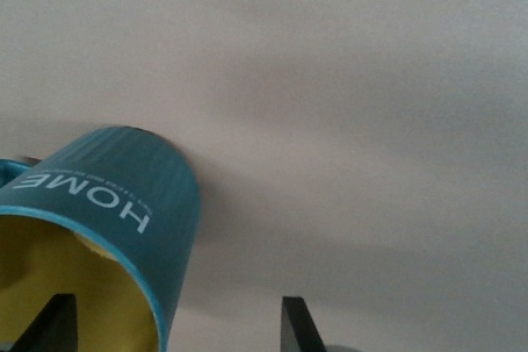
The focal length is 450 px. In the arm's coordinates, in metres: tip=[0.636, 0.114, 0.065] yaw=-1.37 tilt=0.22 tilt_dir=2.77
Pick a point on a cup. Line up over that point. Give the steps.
Cup: at (111, 200)
Going straight down, the gripper lands at: (182, 314)
Offset right in the picture ≈ -0.020 m
Offset up in the picture ≈ 0.049 m
Picture right, in the arm's axes = (cos(yaw), sin(yaw)) = (cos(-1.37), sin(-1.37)) = (0.199, -0.980)
Picture up, in the arm's axes = (-sin(yaw), cos(yaw)) = (0.980, 0.199)
Move = offset right × picture right + offset up × picture up = -0.020 × (0.199, -0.980) + 0.049 × (0.980, 0.199) = (0.044, 0.029) m
Goal = tip + move = (0.636, 0.114) + (0.044, 0.029) = (0.680, 0.143) m
Distance to move = √(0.044² + 0.029²) = 0.053 m
Already lined up (within 0.02 m)? 0.053 ≥ 0.02, so no
